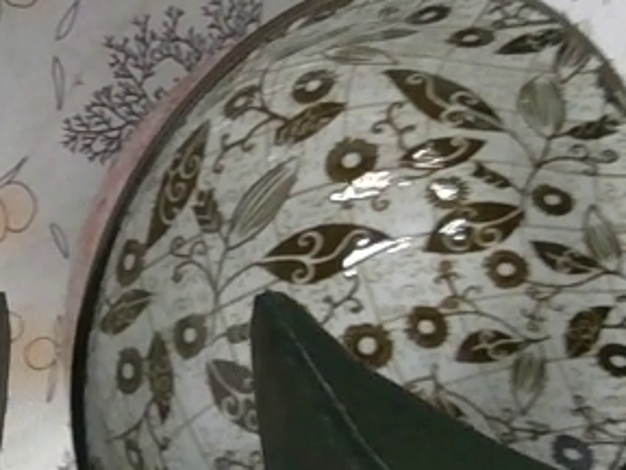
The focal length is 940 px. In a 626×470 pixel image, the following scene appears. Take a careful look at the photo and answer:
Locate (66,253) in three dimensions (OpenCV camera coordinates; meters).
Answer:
(-0.049, 0.004, 0.179)

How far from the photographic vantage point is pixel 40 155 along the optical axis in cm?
17.2

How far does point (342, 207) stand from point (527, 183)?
0.120 feet

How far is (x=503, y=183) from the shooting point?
195 mm

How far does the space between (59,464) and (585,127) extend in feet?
0.40

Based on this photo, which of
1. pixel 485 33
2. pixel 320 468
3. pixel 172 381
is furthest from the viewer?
pixel 172 381

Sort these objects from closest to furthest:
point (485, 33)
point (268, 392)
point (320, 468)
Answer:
point (320, 468), point (268, 392), point (485, 33)

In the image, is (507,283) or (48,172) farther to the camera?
(507,283)

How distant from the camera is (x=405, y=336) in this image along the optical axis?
21.0 cm

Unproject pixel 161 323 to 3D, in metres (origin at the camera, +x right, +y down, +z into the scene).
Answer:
(-0.031, 0.018, 0.186)

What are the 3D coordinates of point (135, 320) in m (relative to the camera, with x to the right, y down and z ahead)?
(-0.035, 0.017, 0.179)

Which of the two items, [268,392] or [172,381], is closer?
[268,392]

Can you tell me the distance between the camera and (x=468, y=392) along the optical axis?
20.8cm

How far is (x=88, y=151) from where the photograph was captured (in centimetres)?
17.8

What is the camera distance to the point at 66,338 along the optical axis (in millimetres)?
184

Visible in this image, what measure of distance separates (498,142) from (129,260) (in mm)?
75

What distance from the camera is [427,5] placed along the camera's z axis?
0.503ft

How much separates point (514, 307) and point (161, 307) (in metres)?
0.07

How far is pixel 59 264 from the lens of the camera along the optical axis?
17.9cm

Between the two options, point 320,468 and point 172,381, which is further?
point 172,381

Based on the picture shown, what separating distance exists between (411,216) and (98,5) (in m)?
0.08

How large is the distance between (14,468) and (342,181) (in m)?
0.09

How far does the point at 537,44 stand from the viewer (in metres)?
0.17
